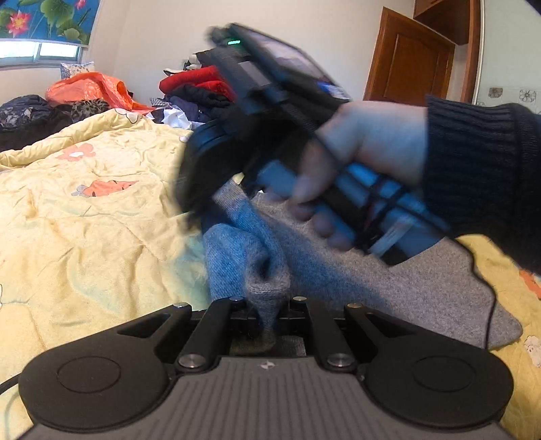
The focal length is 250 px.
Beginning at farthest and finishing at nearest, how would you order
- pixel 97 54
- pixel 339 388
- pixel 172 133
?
1. pixel 97 54
2. pixel 172 133
3. pixel 339 388

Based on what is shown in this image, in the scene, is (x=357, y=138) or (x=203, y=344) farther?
(x=357, y=138)

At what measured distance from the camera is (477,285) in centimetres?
25.8

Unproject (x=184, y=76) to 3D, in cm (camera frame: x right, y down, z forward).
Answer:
(-58.4, -106.3, 151.4)

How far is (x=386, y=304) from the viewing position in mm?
200

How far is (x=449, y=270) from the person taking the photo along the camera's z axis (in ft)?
0.886

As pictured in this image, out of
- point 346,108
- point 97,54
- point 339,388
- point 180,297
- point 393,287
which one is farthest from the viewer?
point 97,54

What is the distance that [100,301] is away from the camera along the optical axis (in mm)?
142

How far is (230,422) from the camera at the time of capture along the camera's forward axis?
39 millimetres

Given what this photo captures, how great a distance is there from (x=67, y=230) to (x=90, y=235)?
0.098ft

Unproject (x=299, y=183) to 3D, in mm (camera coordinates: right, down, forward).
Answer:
(18, -23, 139)

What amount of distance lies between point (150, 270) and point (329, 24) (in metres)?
2.616

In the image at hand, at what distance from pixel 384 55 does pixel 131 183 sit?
257.9cm

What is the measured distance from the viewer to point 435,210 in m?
0.104

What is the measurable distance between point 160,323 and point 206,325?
1.8 cm

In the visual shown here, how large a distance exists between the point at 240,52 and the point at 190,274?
160mm

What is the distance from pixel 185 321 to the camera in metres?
0.086

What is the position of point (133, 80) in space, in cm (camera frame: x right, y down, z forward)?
(-142.8, -154.9, 211.2)

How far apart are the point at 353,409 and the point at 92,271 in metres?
0.194

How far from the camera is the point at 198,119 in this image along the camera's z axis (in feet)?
4.936

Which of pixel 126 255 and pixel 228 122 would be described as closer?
pixel 228 122

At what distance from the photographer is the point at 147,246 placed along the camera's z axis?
0.209 metres

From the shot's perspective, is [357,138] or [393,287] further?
[393,287]
